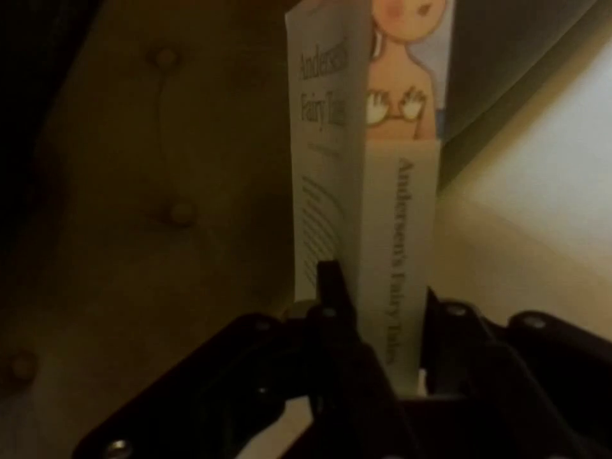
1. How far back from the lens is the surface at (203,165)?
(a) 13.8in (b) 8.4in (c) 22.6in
(a)
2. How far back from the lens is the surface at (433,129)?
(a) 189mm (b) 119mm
(b)
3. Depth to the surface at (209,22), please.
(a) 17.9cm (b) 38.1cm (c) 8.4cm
(b)
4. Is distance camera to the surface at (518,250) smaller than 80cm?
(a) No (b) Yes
(b)
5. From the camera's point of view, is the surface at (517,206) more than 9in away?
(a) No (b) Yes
(b)
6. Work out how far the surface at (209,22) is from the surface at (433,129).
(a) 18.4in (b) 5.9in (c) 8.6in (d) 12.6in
(d)
